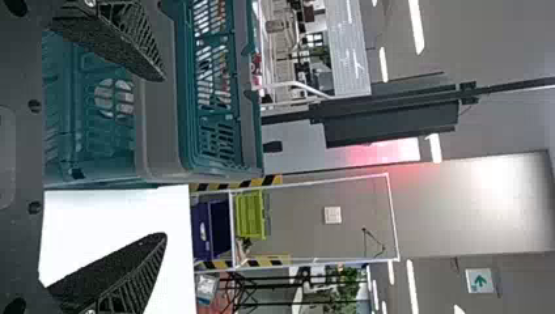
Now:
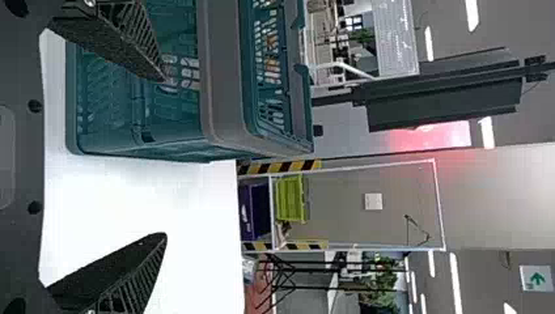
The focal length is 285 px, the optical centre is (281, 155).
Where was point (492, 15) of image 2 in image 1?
[435, 40]
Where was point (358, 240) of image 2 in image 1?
[317, 254]
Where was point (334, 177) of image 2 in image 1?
[294, 191]
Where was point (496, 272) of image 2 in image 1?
[447, 277]
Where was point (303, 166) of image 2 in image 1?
[263, 182]
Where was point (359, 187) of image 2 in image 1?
[318, 201]
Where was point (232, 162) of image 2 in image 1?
[182, 187]
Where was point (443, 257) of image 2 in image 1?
[400, 266]
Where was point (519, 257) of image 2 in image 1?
[464, 261]
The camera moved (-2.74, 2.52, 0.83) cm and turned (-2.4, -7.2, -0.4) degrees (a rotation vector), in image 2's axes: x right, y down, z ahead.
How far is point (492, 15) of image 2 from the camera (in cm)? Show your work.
Match in image 1: (435, 40)
Lens distortion: small
Without the rotation = (435, 40) rotated by (2.4, 7.2, 0.4) degrees = (490, 17)
Shift in x = 490 - 492 = -2 px, too small to triangulate
Depth ≈ 316.0 cm
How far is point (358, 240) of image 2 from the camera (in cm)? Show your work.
Match in image 1: (317, 254)
Lens distortion: small
Without the rotation = (317, 254) rotated by (2.4, 7.2, 0.4) degrees = (353, 243)
Shift in x = 353 - 358 = -5 px, too small to triangulate
Depth ≈ 217.1 cm
